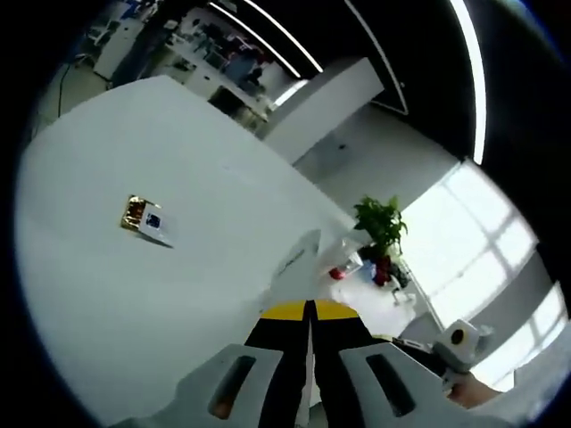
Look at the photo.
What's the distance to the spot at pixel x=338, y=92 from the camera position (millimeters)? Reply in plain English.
Measured from the camera, the spot at pixel x=338, y=92 is 2274 mm away.
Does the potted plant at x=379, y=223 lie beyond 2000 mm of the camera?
No
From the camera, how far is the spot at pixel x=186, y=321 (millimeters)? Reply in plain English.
Seen from the camera, the spot at pixel x=186, y=321 lies at a depth of 174 mm.
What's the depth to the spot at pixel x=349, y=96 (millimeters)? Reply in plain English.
The distance between the camera and the spot at pixel x=349, y=96 comes out to 2358 mm.
